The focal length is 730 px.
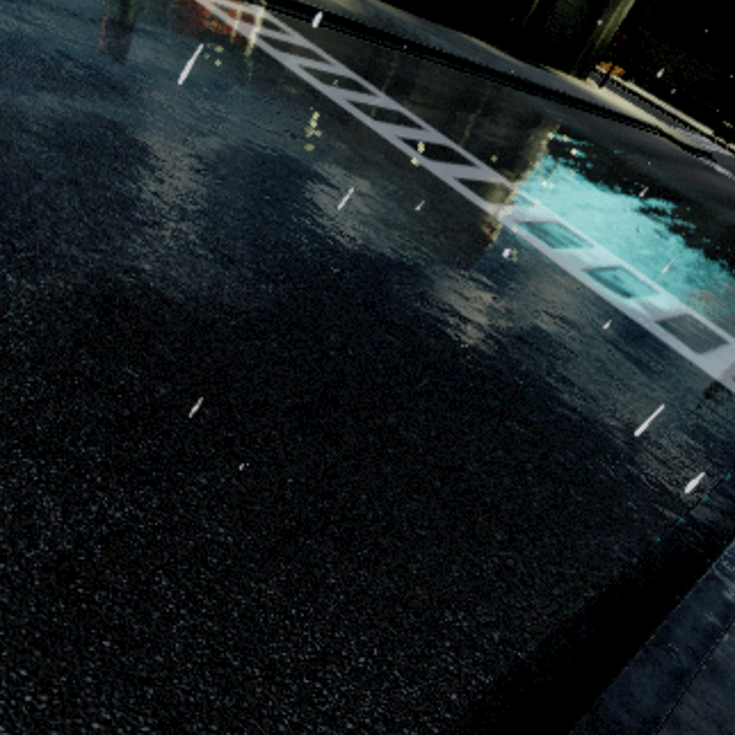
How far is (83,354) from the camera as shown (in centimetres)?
470

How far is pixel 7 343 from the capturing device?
4.44m

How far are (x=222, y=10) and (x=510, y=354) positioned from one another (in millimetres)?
11803

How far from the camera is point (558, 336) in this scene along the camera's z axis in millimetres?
9314

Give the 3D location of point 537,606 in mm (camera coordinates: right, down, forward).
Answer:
(1104, 1584, 4718)

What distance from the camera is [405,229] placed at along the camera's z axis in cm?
1002

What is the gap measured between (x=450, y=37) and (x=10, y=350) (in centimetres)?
2952

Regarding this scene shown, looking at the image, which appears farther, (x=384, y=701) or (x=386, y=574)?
(x=386, y=574)

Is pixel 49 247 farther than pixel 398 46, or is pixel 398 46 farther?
pixel 398 46

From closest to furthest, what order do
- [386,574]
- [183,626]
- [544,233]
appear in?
[183,626], [386,574], [544,233]

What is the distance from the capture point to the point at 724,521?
6966 millimetres

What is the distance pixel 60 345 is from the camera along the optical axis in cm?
467

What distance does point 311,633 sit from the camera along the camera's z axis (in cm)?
362

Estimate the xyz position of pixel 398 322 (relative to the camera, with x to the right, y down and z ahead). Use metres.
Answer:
(0.26, -0.37, 7.46)

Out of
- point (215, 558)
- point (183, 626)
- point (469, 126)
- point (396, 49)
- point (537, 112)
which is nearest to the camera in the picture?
point (183, 626)

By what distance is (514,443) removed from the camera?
6473 mm

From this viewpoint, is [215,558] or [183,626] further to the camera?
[215,558]

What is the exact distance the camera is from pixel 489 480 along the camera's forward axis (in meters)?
5.76

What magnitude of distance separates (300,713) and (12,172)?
5280 millimetres

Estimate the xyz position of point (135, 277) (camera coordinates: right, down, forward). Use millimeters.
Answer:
(-1851, -672, 5841)

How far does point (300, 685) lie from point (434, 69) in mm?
22902

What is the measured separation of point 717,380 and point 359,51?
1326 cm

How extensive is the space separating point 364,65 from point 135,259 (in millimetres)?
14196
